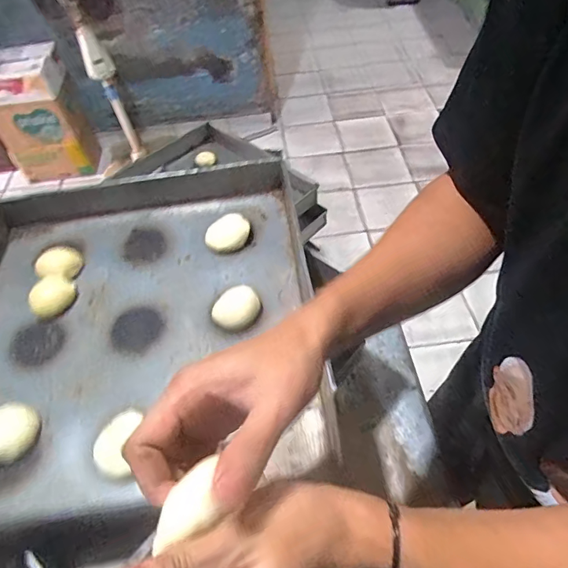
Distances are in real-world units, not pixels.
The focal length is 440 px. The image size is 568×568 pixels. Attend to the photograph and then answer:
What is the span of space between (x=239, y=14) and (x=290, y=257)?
72.88 inches

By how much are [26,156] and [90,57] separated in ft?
2.29

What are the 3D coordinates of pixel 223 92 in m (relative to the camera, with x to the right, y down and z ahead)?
(-0.307, -0.976, 2.260)

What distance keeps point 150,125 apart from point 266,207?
6.228 feet

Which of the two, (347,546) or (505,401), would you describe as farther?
(505,401)

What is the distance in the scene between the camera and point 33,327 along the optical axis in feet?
1.91

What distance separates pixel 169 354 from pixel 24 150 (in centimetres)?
216.9

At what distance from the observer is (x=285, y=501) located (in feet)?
0.81

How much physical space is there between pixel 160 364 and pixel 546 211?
43.4 cm

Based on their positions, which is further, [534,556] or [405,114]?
[405,114]

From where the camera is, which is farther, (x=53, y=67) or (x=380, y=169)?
(x=380, y=169)

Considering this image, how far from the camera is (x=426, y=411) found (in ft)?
2.35

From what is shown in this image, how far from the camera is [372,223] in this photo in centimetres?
198.0

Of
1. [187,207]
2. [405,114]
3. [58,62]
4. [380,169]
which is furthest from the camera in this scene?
[405,114]

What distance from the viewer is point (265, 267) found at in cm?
61.0

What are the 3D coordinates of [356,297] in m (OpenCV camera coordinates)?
(0.056, 0.011, 0.340)

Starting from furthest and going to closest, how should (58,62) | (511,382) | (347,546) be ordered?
(58,62)
(511,382)
(347,546)

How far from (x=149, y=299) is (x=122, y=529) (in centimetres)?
27.1

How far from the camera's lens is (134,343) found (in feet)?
1.82

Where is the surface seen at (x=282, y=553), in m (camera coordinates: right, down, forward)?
(-0.001, 0.136, 0.226)

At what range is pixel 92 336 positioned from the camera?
56.9 centimetres

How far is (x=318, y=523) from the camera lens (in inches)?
9.61

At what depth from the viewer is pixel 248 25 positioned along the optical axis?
209.2 cm
